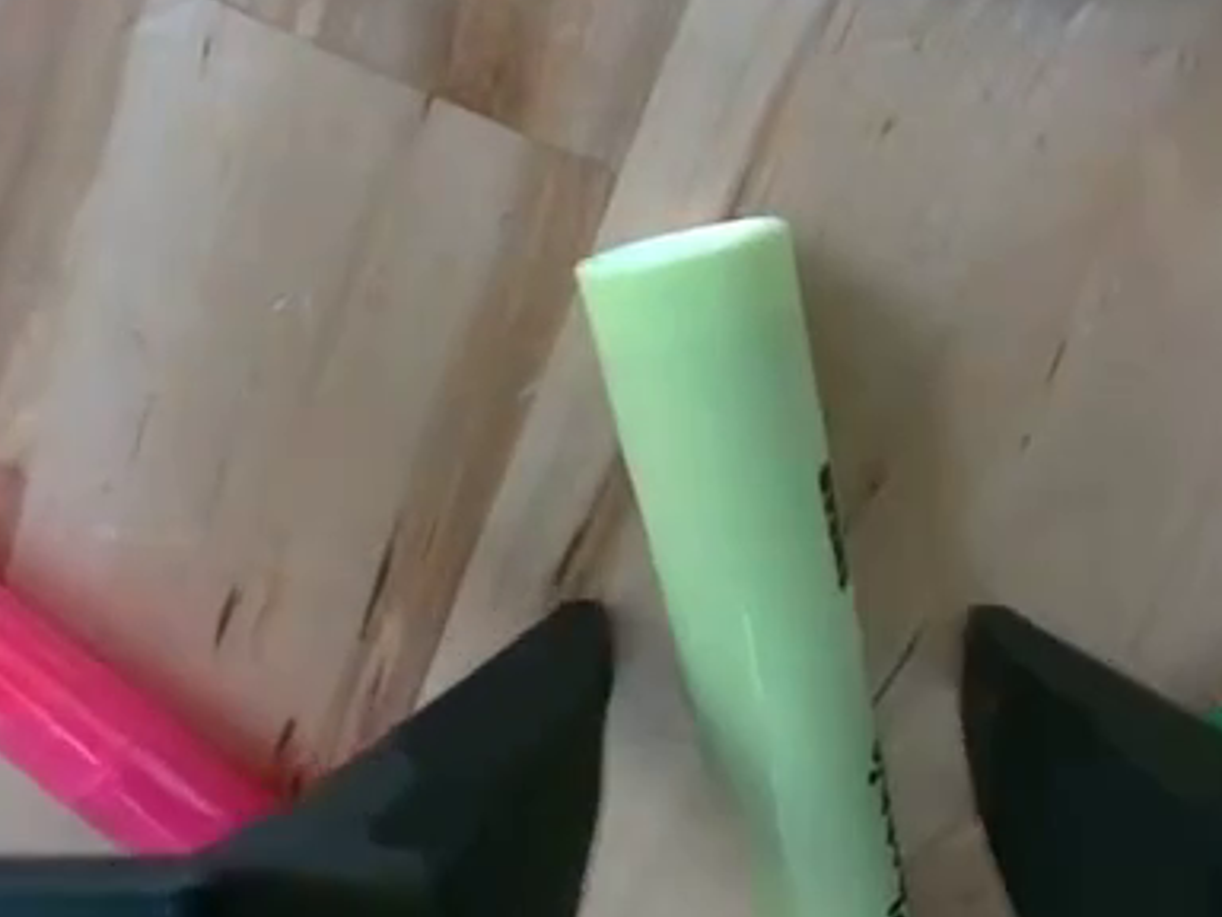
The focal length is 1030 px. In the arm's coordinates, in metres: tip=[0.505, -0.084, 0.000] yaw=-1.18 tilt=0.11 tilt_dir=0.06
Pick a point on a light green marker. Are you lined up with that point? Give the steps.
Light green marker: pixel (688, 294)
Spot straight below the gripper: (803, 663)
Gap right in the image ≈ -0.011 m
Gap up in the image ≈ 0.040 m
Image right, in the arm's axes = (cos(yaw), sin(yaw)) = (cos(-1.18), sin(-1.18)) = (0.381, -0.925)
Image up, in the arm's axes = (-sin(yaw), cos(yaw)) = (0.925, 0.381)
Move = gap right × image right + gap up × image up = -0.011 × (0.381, -0.925) + 0.040 × (0.925, 0.381) = (0.033, 0.025) m
New position = tip + move = (0.505, -0.084) + (0.033, 0.025) = (0.538, -0.059) m
Length of the move = √(0.033² + 0.025²) = 0.041 m
Lined up (within 0.02 m)? 0.041 ≥ 0.02, so no
